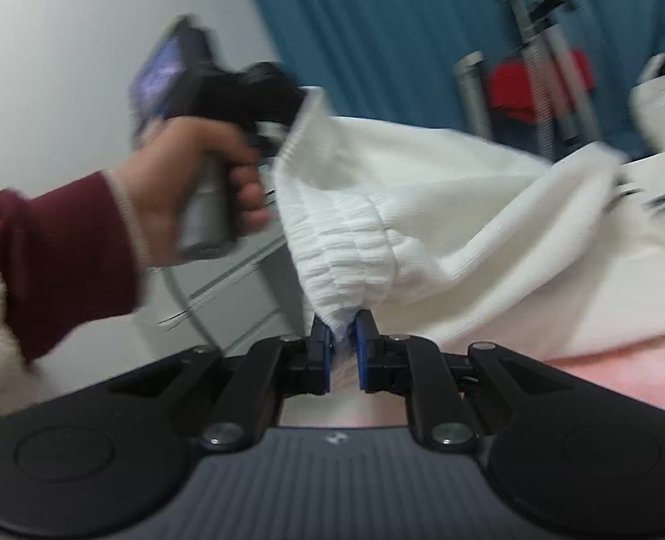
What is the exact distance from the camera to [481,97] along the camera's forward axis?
0.989 m

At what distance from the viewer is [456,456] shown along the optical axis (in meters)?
0.055

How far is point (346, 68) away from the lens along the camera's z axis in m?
1.708

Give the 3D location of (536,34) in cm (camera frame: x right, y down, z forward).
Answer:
(65.0, -72.7, 94.2)

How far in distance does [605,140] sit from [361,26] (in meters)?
1.167

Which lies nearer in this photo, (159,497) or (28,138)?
(159,497)

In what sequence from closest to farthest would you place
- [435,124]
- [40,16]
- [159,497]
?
[159,497], [40,16], [435,124]

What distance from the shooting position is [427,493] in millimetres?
48

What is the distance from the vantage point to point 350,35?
1.589 m

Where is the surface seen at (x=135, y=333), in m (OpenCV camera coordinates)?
(-0.613, 0.209, 1.104)

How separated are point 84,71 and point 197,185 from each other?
138.6cm

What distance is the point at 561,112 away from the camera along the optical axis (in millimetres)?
1133

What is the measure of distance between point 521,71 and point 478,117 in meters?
0.272

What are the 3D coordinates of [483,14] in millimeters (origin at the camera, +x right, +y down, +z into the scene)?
(582, -964, 1174)

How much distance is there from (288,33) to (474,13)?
40.13 inches

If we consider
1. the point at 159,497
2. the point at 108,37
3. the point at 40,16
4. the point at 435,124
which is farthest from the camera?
the point at 435,124

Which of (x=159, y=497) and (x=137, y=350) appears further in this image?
(x=137, y=350)

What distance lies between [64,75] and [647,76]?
205.8 centimetres

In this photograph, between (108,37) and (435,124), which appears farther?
(435,124)

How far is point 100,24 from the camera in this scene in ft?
3.729

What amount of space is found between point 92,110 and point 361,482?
1542mm

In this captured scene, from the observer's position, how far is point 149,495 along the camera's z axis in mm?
44

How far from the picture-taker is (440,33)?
1.329m
